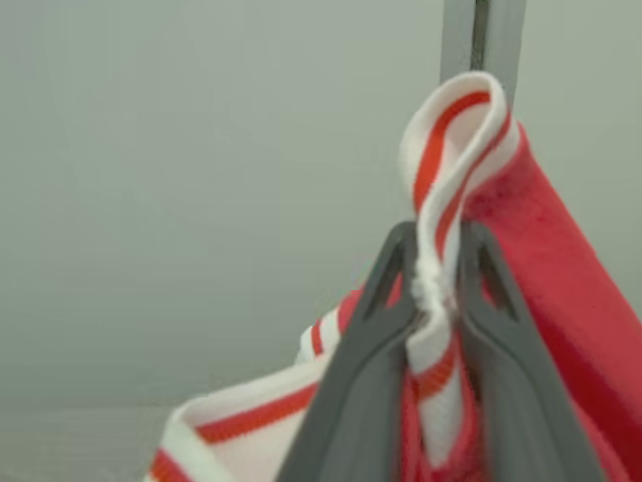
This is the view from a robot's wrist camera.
Input: Depth of the surface at 308,2 from the viewer?
Output: 518 millimetres.
Input: Does the surface at 258,310 fall at a range of less than 1500 millimetres from the camera?
Output: Yes.
Input: How far does the camera sit from the surface at 350,60?
Output: 538 millimetres.
